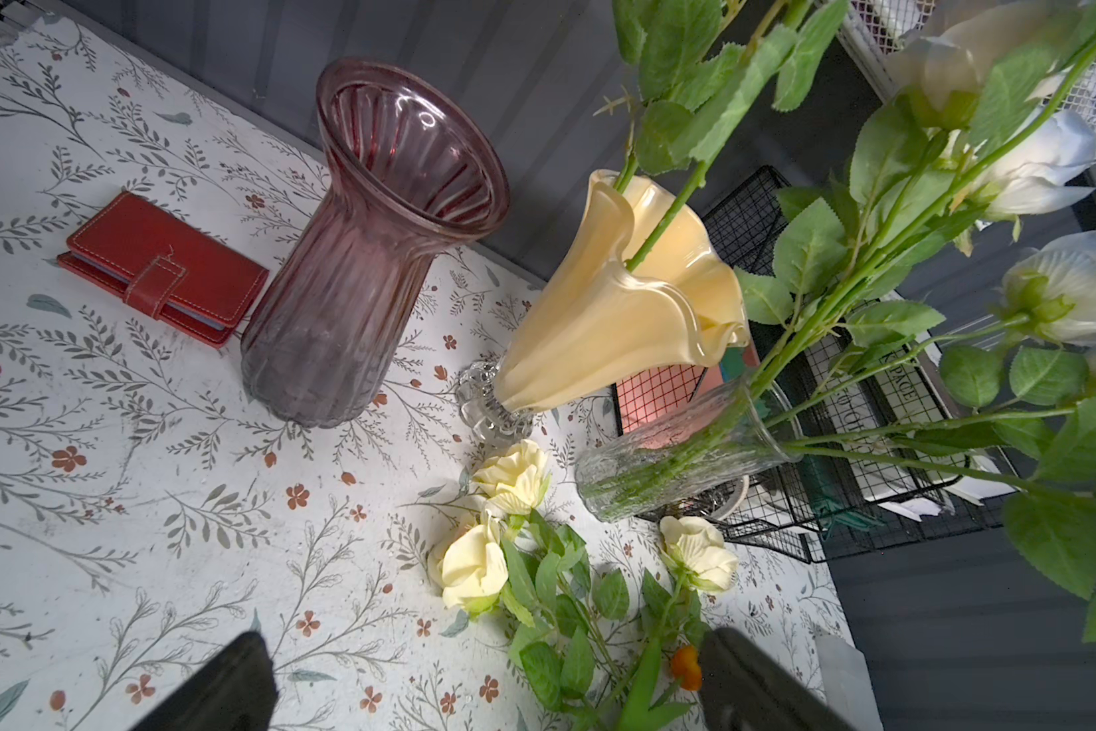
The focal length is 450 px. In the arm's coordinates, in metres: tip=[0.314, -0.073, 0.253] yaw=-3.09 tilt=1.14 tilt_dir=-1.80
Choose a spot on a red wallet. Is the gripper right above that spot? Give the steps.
Red wallet: at (175, 275)
Going straight down, the gripper lands at: (273, 694)
Gap right in the picture ≈ -0.127 m
Gap up in the picture ≈ 0.228 m
Picture right, in the arm's axes = (cos(yaw), sin(yaw)) = (cos(-3.09), sin(-3.09)) = (-0.999, -0.052)
Picture up, in the arm's axes = (-sin(yaw), cos(yaw)) = (0.052, -0.999)
Move = gap right · picture right + gap up · picture up = -0.127 · (-0.999, -0.052) + 0.228 · (0.052, -0.999) = (0.139, -0.221) m
Goal = tip + move = (0.314, -0.073) + (0.139, -0.221) = (0.453, -0.294) m
Length of the move = √(0.139² + (-0.221)²) = 0.261 m
Lined up (within 0.02 m)? 0.261 ≥ 0.02, so no
